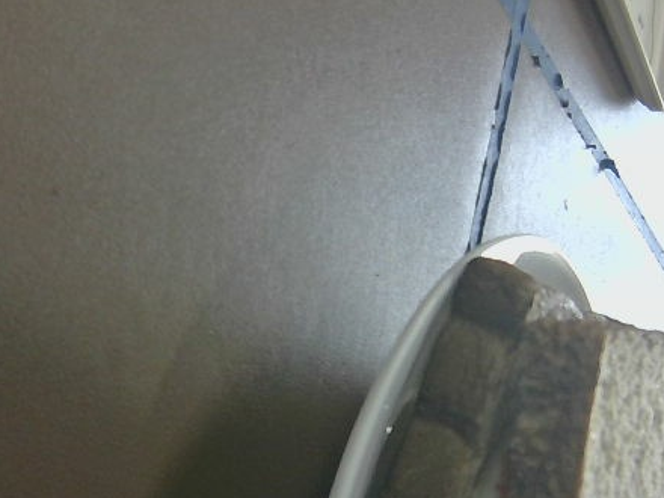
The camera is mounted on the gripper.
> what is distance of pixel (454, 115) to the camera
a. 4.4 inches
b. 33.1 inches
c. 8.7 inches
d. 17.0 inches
c
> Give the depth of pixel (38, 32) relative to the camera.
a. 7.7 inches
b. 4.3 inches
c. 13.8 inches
b
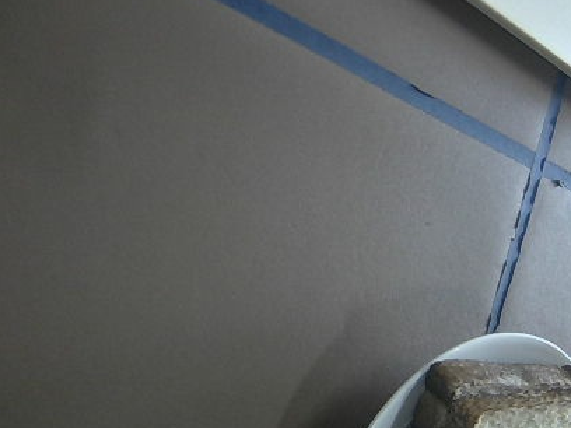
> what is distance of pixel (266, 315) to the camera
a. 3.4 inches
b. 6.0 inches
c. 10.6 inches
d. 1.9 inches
c
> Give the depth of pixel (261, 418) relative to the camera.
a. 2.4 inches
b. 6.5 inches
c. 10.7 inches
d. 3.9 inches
c
